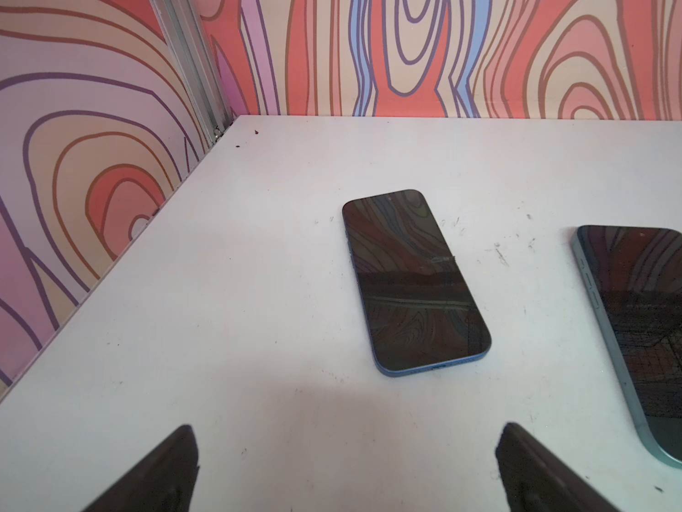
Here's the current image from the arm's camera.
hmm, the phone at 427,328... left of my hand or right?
right
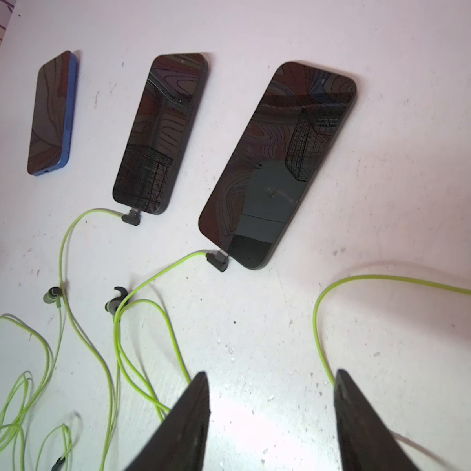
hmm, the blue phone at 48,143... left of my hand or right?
left
